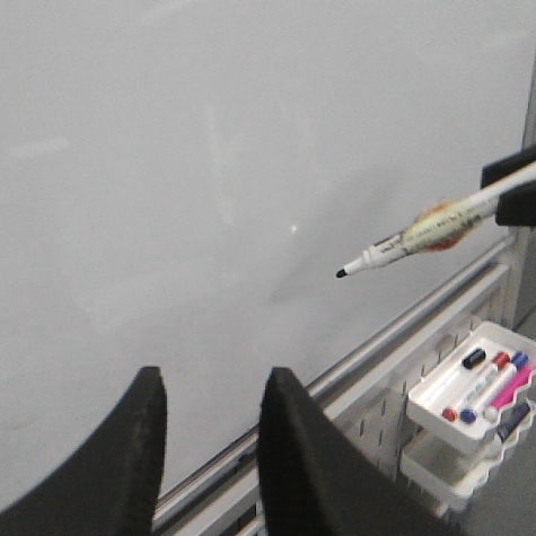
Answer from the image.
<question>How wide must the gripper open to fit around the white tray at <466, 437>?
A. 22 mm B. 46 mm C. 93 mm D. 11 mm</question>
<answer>C. 93 mm</answer>
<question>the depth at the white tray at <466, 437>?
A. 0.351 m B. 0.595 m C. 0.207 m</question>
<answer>B. 0.595 m</answer>
